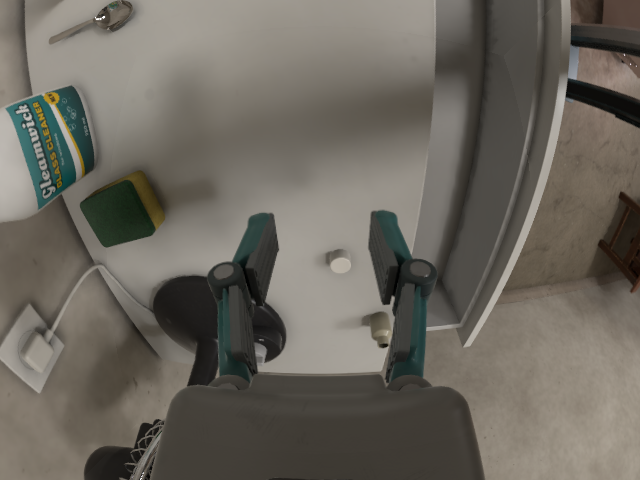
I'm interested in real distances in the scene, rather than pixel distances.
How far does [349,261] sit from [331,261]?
19mm

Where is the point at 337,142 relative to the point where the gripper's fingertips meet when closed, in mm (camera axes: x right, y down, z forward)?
(14, -86, 86)

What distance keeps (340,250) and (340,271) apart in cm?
2.2

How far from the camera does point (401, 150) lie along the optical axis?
0.225 m

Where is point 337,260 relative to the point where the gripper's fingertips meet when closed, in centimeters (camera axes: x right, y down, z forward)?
(1.7, 1.9, 14.3)

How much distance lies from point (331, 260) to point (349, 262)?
0.062 feet

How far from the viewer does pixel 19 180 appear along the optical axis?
0.382ft

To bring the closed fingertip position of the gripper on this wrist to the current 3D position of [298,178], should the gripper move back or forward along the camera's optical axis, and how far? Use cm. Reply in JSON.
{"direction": "forward", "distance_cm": 10.7}

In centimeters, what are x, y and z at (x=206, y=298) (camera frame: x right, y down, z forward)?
(-14.1, 7.3, 31.2)

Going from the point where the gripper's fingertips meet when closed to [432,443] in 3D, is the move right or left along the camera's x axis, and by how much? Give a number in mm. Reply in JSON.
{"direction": "right", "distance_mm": 20}

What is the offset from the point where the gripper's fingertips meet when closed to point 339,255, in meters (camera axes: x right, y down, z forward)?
(0.019, 0.014, 0.144)

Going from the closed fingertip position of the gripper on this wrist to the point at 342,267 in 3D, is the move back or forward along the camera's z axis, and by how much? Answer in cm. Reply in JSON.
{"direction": "forward", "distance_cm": 14.8}

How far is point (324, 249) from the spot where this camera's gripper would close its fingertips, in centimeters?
15.4

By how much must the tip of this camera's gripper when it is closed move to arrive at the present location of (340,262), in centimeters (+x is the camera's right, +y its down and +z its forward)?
(2.0, 2.1, 14.4)

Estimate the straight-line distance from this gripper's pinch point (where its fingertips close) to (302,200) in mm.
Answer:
128

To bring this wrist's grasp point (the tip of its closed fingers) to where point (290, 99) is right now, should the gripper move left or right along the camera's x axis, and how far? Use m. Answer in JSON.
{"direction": "left", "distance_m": 0.025}

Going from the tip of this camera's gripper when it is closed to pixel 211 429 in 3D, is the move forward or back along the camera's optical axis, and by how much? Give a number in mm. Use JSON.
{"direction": "back", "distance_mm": 93}

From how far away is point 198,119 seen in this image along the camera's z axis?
0.208 meters

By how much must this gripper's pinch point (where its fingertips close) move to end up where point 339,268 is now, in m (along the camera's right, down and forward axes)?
(0.019, 0.028, 0.149)

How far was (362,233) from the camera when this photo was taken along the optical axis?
277 millimetres
